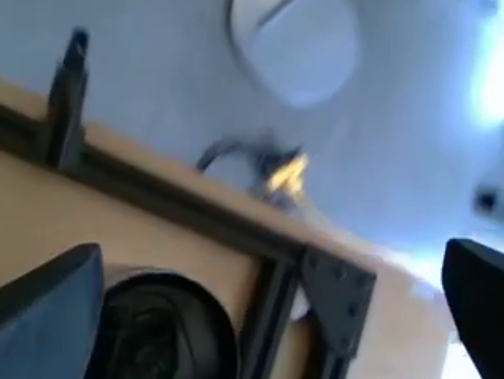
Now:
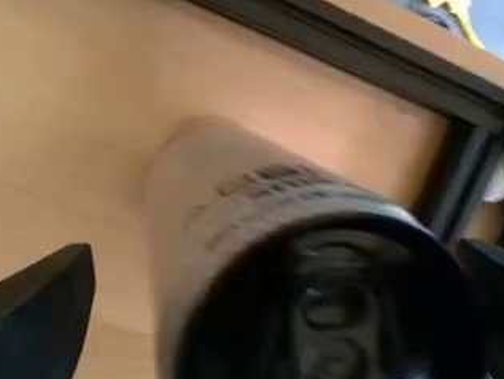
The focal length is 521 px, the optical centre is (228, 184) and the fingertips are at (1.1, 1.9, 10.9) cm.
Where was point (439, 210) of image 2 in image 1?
[258, 327]
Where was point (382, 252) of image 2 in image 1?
[182, 300]
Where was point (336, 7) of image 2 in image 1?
[171, 182]
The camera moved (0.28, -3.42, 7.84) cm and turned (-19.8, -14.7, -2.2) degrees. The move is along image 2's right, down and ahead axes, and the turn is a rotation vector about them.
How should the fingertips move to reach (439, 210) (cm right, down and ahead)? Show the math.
Same point in image 1: (258, 327)
Lens distortion: small
Corrected for the turn = (258, 327) rotated by (19.8, 14.7, 2.2) degrees = (393, 149)
Shift in y = 149 - 210 = -61 px
Pixels from centre = 149 - 184 = -35 px
Depth = (focal length * move down - pixels from centre * move ahead) / shift = (521 * (-3.42) - (-35) * 7.84) / (-61) = (-1781.82 - (-274.4)) / (-61) = -1507.42 / (-61) = 24.7 cm
Right of the camera = (x - centre x) * depth / focal length = (439 - 228) * 24.7 / 521 = 10.0 cm
Down from the camera = (y - centre y) * depth / focal length = (210 - 184) * 24.7 / 521 = 1.2 cm
From the fingertips = (right, down, depth) - fingertips = (10.0, 1.2, 24.7) - (1.1, 1.9, 10.9) = (8.9, -0.7, 13.8) cm
If I closed now, would that point be between the fingertips? no
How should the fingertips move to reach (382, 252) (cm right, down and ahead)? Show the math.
Same point in image 1: (182, 300)
Lens distortion: small
Corrected for the turn = (182, 300) rotated by (19.8, 14.7, 2.2) degrees = (317, 118)
Shift in y = 118 - 252 = -134 px
Pixels from centre = 118 - 184 = -66 px
Depth = (focal length * move down - pixels from centre * move ahead) / shift = (521 * (-3.42) - (-66) * 7.84) / (-134) = (-1781.82 - (-517.44)) / (-134) = -1264.38 / (-134) = 9.4 cm
Right of the camera = (x - centre x) * depth / focal length = (382 - 228) * 9.4 / 521 = 2.8 cm
Down from the camera = (y - centre y) * depth / focal length = (252 - 184) * 9.4 / 521 = 1.2 cm
From the fingertips = (right, down, depth) - fingertips = (2.8, 1.2, 9.4) - (1.1, 1.9, 10.9) = (1.7, -0.7, -1.5) cm
If I closed now, would that point be between the fingertips? maybe
